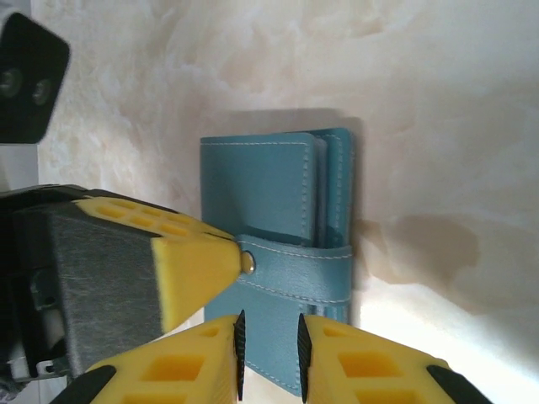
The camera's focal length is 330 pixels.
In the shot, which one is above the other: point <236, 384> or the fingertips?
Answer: The fingertips
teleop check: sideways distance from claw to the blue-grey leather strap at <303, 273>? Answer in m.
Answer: Right 0.012 metres
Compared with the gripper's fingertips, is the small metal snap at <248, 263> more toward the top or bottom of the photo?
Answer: Top
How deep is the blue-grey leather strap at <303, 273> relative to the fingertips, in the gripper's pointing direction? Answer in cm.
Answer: Around 2.9 centimetres
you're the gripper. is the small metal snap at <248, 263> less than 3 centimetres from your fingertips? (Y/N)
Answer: N
